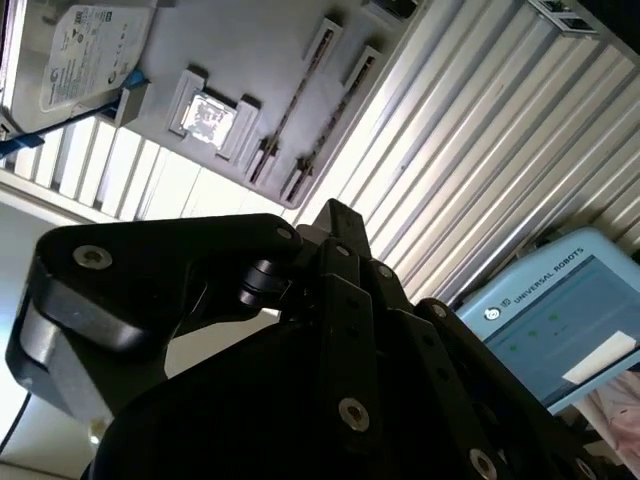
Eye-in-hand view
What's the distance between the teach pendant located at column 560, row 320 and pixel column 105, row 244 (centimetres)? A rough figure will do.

46 centimetres

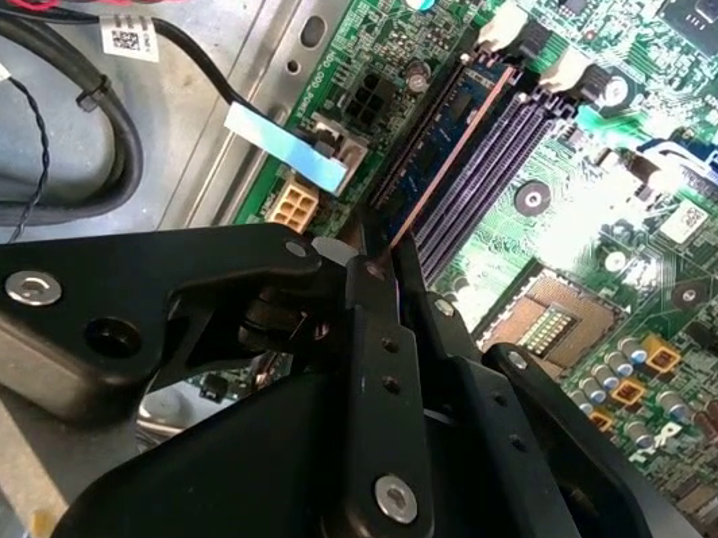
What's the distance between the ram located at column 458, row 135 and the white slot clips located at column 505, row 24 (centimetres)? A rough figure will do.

3 centimetres

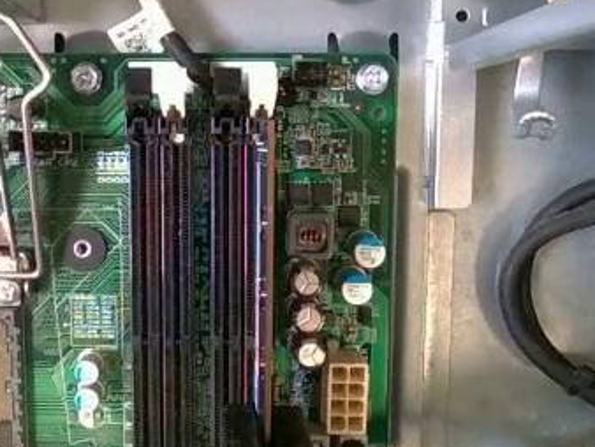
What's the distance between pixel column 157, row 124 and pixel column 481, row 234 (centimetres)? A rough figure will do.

10 centimetres

